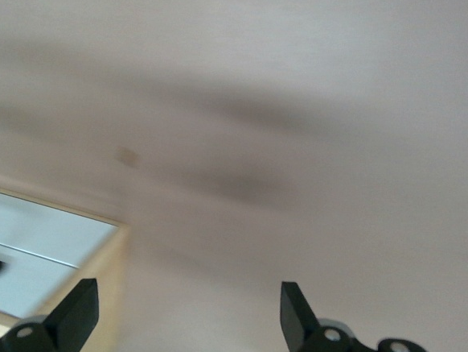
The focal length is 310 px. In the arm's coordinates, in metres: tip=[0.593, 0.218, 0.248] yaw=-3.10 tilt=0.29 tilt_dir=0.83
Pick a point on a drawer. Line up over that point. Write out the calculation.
Drawer: pixel (54, 234)
Where the gripper would land: (241, 160)
Error right in the image ≈ -0.238 m
Error up in the image ≈ -0.092 m
Image right, in the arm's axes = (cos(yaw), sin(yaw)) = (cos(-3.10), sin(-3.10)) = (-0.999, -0.042)
Image up, in the arm's axes = (-sin(yaw), cos(yaw)) = (0.042, -0.999)
Move = error right * image right + error up * image up = -0.238 * (-0.999, -0.042) + (-0.092) * (0.042, -0.999) = (0.234, 0.102) m
Target = tip + move = (0.593, 0.218) + (0.234, 0.102) = (0.827, 0.320) m
Length of the move = sqrt(0.234^2 + 0.102^2) = 0.255 m
Lined up before moving (within 0.02 m)? 0.255 >= 0.02, so no
